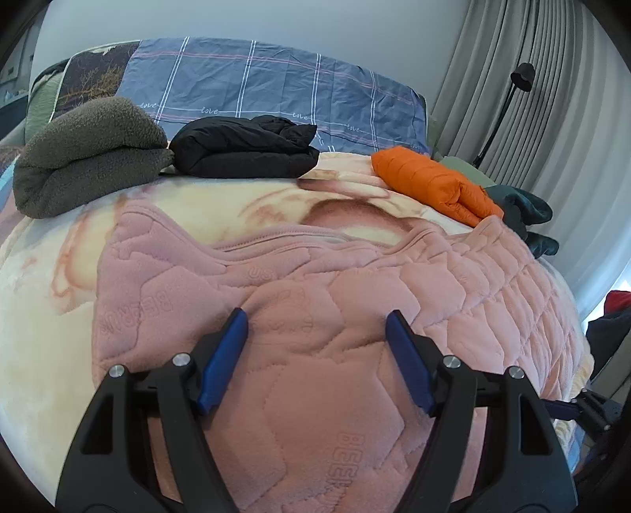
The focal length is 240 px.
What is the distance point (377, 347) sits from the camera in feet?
0.359

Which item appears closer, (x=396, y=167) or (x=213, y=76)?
(x=396, y=167)

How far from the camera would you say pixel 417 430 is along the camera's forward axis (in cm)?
7.7

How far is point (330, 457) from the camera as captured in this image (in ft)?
0.215

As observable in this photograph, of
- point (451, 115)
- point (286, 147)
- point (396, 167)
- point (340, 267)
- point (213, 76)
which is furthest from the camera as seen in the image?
point (451, 115)

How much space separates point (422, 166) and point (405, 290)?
1.549ft

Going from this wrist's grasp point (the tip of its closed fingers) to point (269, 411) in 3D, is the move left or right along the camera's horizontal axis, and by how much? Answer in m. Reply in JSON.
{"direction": "left", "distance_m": 0.018}

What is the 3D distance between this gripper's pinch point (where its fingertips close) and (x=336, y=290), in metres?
0.018

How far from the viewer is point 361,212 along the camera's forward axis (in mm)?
340

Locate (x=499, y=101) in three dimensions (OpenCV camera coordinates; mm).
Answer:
(1091, -893, 916)

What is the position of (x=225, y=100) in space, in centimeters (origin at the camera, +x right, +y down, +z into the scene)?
(-35.9, -59.2, 77.1)

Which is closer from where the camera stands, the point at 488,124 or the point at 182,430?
the point at 182,430

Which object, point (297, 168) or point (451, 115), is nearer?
point (297, 168)

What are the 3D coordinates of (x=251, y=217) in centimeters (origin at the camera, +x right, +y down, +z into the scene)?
(-7.5, -3.9, 26.8)

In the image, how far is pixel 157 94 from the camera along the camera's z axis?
2.108 feet

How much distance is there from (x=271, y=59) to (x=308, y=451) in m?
1.184

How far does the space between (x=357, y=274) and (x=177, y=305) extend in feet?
0.346

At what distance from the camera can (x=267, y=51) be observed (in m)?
0.784

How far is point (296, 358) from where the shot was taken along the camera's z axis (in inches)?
4.01

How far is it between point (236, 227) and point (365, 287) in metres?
0.169

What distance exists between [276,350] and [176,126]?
0.927 metres

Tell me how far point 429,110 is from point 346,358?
1829 mm

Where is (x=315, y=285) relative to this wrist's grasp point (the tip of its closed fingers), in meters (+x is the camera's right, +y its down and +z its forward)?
(-0.001, -0.015, 0.007)

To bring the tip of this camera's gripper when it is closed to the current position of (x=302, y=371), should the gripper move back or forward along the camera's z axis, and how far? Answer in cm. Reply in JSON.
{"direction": "back", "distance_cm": 3.4}

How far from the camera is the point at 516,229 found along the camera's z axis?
434mm

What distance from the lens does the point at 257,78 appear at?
800mm

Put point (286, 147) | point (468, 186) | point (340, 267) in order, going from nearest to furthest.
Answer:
point (340, 267) < point (286, 147) < point (468, 186)
